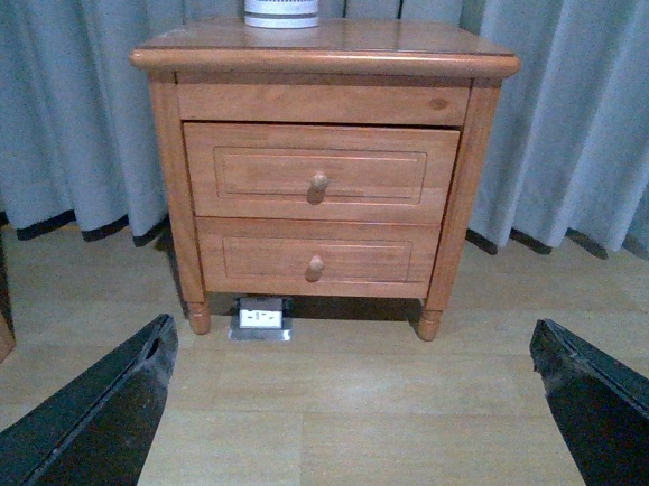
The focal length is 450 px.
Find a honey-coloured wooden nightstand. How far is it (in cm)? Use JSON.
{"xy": [321, 147], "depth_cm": 58.8}
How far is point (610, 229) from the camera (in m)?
0.967
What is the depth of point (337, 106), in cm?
55.5
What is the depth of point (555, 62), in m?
0.772
